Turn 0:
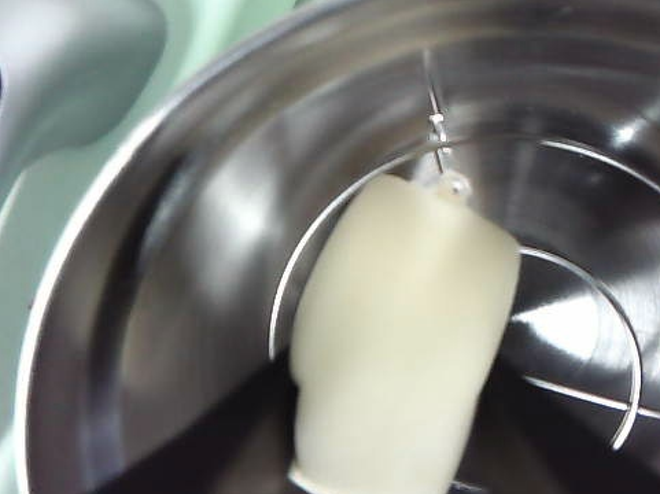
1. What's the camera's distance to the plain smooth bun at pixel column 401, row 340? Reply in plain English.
I'd say 9.3 centimeters.
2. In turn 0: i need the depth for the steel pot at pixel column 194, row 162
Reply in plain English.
Its depth is about 10.0 centimeters.
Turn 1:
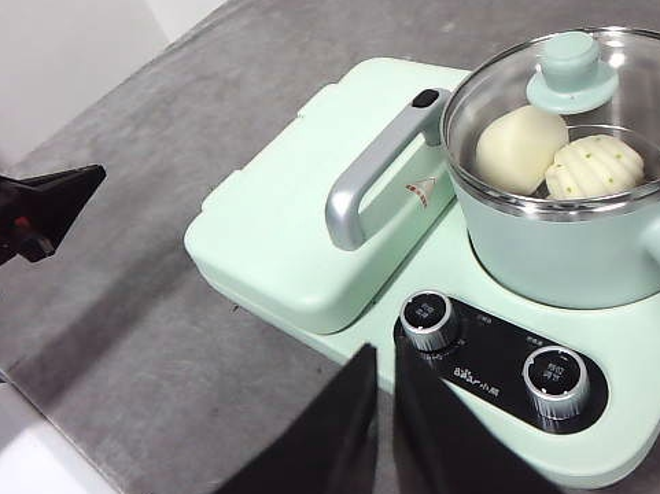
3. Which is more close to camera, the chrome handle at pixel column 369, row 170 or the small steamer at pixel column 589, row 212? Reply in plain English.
The small steamer, I think.
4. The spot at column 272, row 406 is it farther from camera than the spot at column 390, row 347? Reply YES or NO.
YES
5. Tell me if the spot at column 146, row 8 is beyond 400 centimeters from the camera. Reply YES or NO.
NO
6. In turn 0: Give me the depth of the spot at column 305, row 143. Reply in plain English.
Maybe 12.1 centimeters.
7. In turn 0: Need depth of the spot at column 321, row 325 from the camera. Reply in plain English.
Its depth is about 9.8 centimeters.
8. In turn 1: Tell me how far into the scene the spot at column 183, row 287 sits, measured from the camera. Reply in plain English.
Depth: 58.2 centimeters.
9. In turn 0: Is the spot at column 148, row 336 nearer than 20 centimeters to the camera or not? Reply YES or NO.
YES
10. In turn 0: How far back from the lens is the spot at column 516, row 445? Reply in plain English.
Approximately 8.9 centimeters.
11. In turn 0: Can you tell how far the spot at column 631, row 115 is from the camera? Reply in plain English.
Roughly 11.6 centimeters from the viewpoint.
